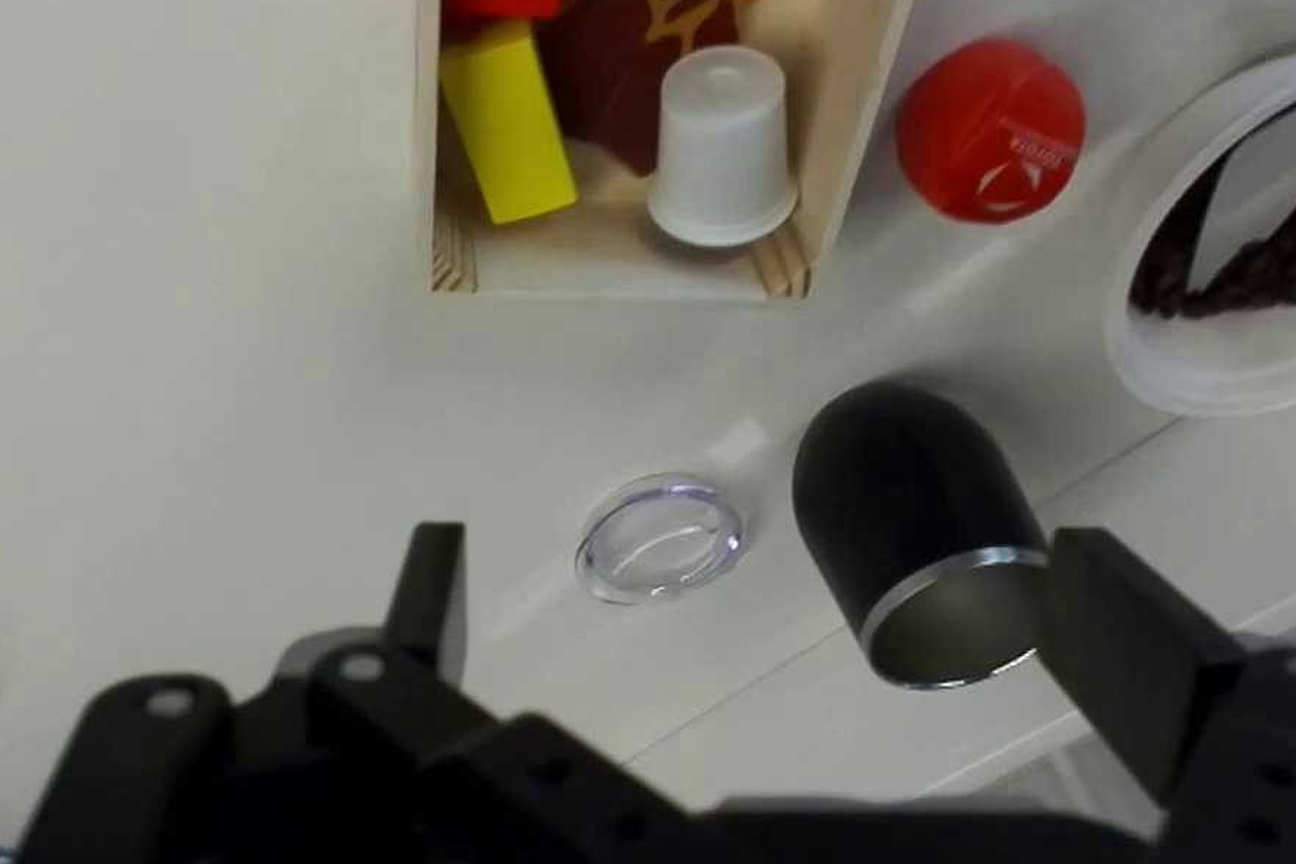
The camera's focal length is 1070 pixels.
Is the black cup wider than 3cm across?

Yes

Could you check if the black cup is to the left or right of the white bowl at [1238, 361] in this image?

Left

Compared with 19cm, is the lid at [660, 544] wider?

No

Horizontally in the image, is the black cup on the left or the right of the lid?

Right

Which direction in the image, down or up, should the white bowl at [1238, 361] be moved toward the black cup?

Down

